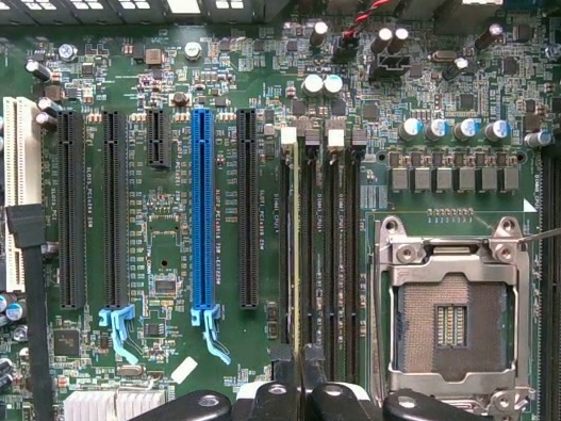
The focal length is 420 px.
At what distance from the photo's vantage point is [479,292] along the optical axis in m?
0.20

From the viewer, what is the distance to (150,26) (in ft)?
0.65

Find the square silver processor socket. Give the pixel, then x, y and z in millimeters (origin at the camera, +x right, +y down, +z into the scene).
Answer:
(452, 312), at (82, 48, 198)

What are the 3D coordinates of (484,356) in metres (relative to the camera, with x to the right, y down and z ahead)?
(0.097, 0.069, 0.198)

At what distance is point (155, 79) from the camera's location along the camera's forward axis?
0.20m

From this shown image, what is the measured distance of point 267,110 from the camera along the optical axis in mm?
200

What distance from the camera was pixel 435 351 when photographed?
0.645ft

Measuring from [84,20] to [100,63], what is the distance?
0.02 metres

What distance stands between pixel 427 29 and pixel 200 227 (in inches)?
5.61

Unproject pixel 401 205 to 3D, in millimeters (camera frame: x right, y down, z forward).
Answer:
(58, -2, 201)

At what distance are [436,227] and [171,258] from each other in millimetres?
127

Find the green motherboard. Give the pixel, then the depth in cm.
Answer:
(170, 255), 19.7 cm

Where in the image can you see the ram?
(297, 255)

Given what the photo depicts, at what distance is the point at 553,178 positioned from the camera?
202 mm

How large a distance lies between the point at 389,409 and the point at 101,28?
0.656 feet

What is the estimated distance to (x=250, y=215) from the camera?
19.6 cm

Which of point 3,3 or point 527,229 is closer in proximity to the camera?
point 3,3

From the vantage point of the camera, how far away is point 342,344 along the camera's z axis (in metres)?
0.20
